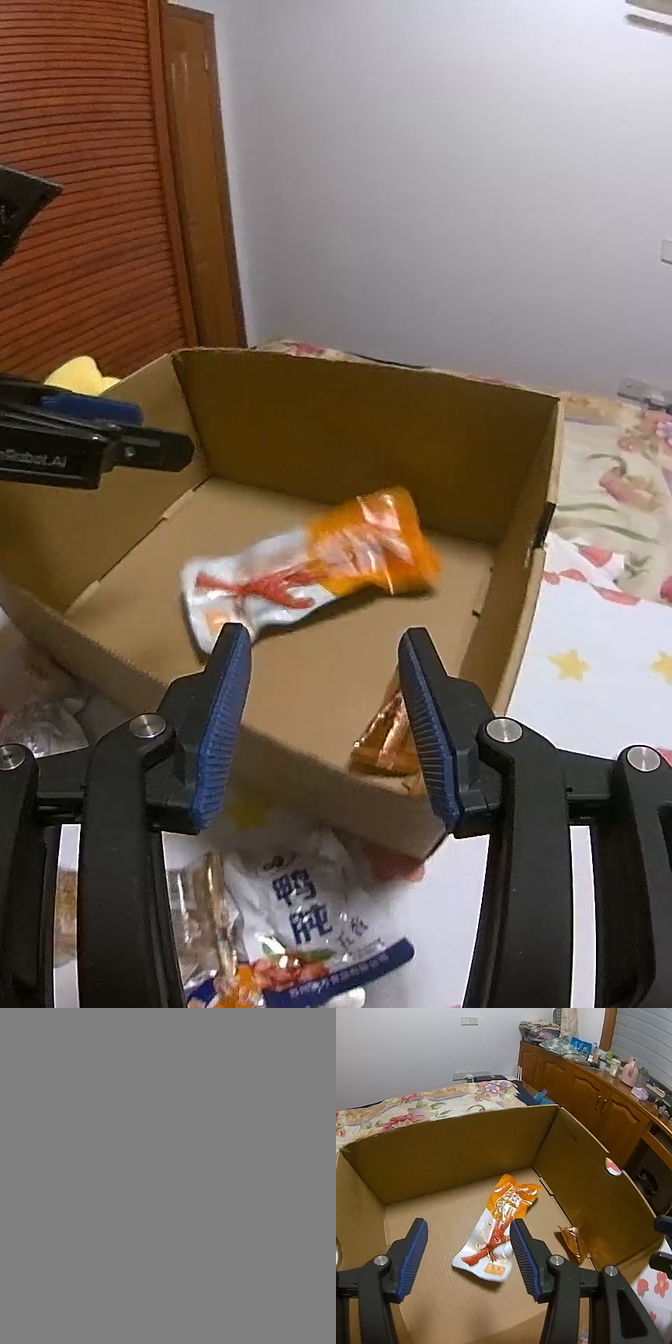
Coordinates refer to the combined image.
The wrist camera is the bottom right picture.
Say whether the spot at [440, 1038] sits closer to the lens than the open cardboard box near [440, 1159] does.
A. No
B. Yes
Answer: A
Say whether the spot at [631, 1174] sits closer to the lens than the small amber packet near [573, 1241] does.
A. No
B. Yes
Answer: A
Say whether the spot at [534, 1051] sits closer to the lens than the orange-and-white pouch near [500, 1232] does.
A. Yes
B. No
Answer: B
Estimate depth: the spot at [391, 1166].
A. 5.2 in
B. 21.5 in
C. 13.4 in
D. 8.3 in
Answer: D
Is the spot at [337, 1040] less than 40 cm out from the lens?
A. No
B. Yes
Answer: A
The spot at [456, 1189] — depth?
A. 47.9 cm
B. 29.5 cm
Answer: B
